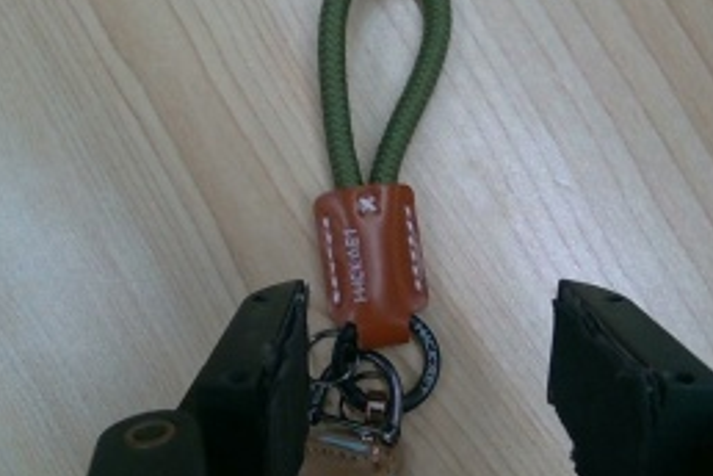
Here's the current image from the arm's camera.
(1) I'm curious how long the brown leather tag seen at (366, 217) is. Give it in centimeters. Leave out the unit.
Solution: 3.9
